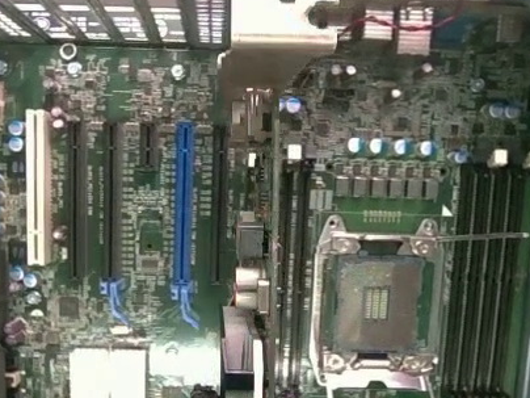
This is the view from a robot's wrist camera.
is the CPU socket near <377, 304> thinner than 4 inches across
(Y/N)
Y
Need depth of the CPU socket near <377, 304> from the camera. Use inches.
12.1 inches
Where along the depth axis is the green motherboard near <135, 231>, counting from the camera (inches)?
11.9 inches
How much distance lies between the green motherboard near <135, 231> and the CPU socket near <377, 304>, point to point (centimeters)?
14.9 centimeters
